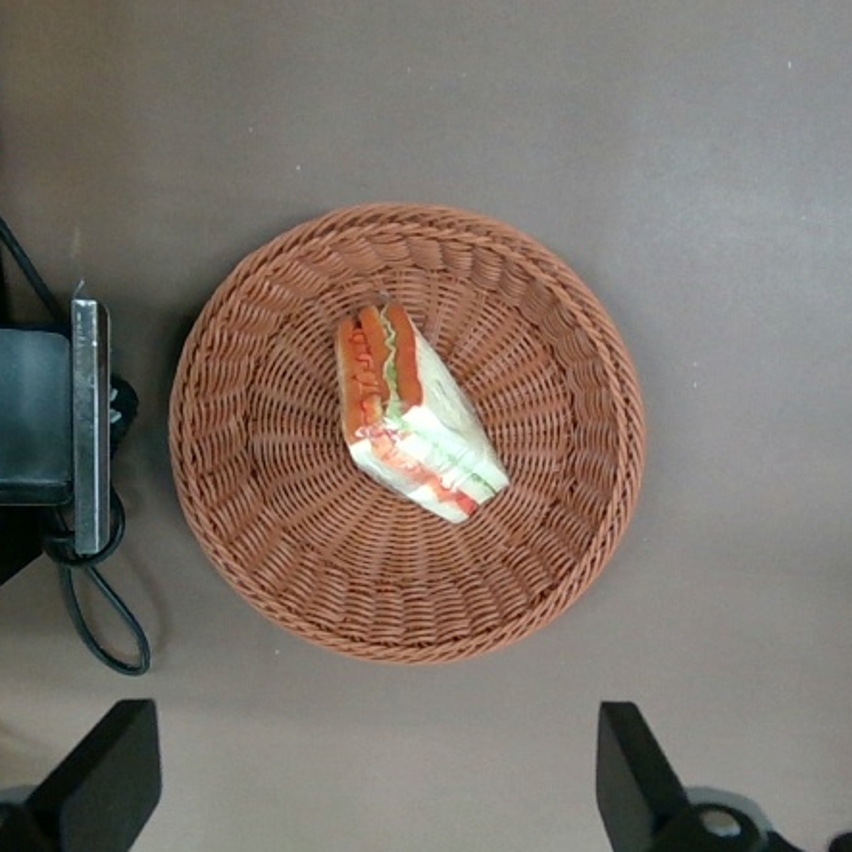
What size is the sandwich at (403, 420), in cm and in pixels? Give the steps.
True span ≈ 14.3 cm
Edge pixels: (341, 324), (466, 515)
Span in pixels = sqrt((466 - 341)^2 + (515 - 324)^2) = 228 px
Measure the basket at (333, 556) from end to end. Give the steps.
True span ≈ 29.0 cm
Edge pixels: (170, 433), (643, 433)
Span in pixels = 643 - 170 = 473 px
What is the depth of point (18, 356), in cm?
43.3
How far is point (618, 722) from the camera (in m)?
0.134
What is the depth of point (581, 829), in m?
0.612
